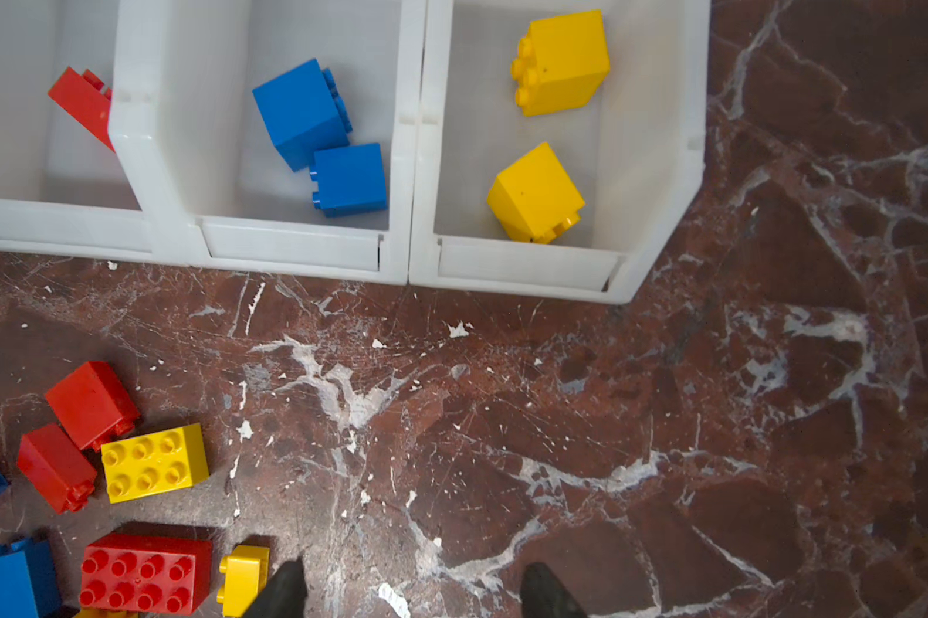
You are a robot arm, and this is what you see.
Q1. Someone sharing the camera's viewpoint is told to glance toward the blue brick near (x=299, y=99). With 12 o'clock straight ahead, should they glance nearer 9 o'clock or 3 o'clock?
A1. 9 o'clock

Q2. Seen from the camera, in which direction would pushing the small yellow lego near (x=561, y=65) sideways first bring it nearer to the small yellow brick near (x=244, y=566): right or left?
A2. Left

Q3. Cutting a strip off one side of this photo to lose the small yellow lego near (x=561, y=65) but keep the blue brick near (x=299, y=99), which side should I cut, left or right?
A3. Right

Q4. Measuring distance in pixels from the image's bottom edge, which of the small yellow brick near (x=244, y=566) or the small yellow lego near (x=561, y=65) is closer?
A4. The small yellow brick

